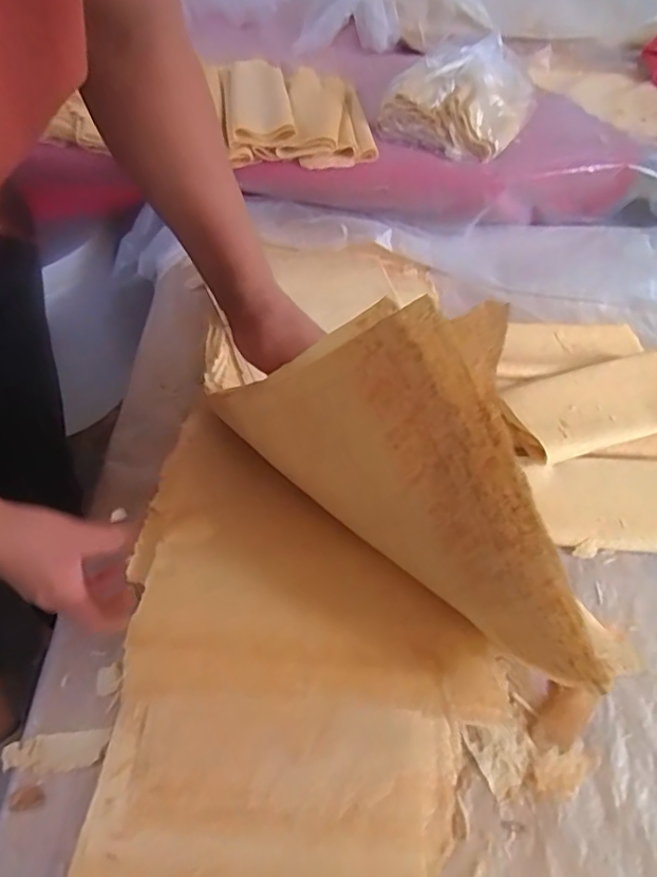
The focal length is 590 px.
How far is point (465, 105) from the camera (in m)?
0.888
